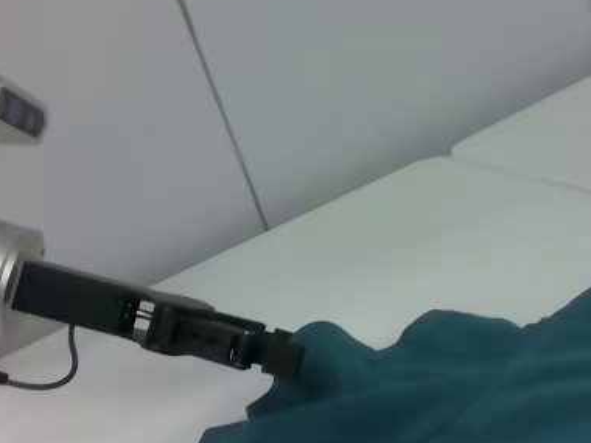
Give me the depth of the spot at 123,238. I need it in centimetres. 83.1
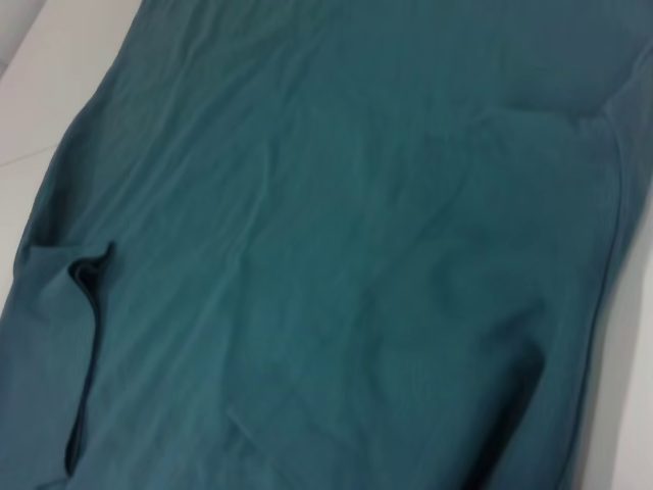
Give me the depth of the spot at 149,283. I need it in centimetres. 40.4
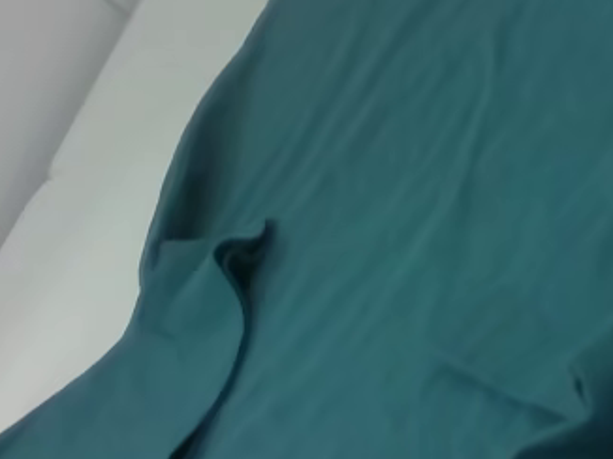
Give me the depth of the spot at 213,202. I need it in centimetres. 63.0
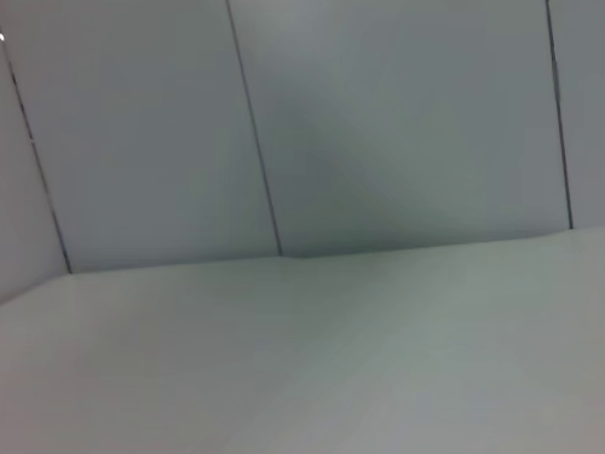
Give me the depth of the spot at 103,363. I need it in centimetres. 76.8
